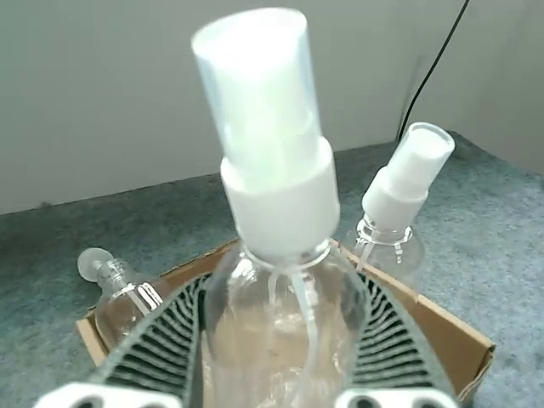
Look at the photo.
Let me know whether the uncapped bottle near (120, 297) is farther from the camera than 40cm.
no
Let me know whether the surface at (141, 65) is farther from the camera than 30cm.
yes
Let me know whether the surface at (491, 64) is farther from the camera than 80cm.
no
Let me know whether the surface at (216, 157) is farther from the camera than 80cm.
no
